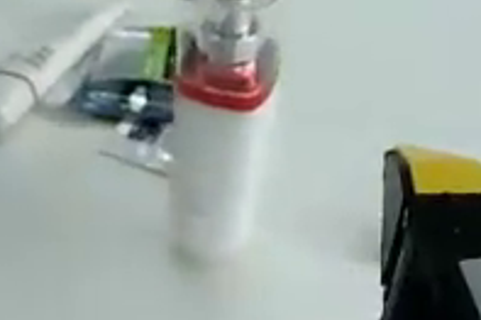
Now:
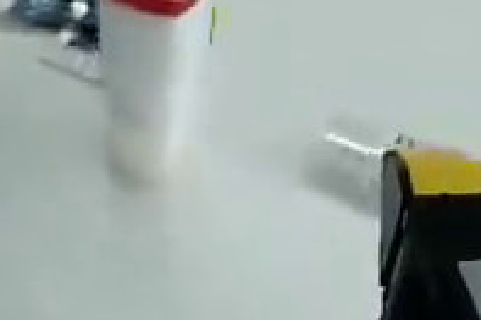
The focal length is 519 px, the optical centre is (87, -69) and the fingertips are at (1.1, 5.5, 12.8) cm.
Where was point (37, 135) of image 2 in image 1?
[100, 224]
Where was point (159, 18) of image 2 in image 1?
[232, 114]
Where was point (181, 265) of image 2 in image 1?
out of view
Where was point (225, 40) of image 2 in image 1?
[288, 128]
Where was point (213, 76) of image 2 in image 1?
[278, 165]
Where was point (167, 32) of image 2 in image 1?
[238, 127]
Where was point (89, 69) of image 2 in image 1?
[150, 160]
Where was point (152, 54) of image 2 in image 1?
[223, 148]
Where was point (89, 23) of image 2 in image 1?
[149, 116]
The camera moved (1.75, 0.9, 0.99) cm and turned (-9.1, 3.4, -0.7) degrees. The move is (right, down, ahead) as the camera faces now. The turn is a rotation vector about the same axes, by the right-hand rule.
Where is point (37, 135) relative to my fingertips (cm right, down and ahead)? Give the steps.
Match in image 1: (100, 224)
Lens distortion: too large to triangulate
Depth ≈ 27.5 cm
Right of the camera ≈ -2.8 cm
Down from the camera ≈ 11.5 cm
Offset = (right, down, depth) - fingertips = (-2.8, 11.5, 27.5) - (1.1, 5.5, 12.8) = (-3.9, 6.0, 14.7) cm
Is that point where the fingertips would close? no
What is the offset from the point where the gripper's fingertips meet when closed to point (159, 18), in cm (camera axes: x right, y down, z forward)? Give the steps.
Match in image 1: (232, 114)
Lens distortion: too large to triangulate
Depth ≈ 18.3 cm
Right of the camera = (x - centre x) · depth / focal length = (159 - 87) · 18.3 / 519 = 2.5 cm
Down from the camera = (y - centre y) · depth / focal length = (18 - (-69)) · 18.3 / 519 = 3.1 cm
Offset = (right, down, depth) - fingertips = (2.5, 3.1, 18.3) - (1.1, 5.5, 12.8) = (1.4, -2.4, 5.5) cm
Is that point where the fingertips would close? no
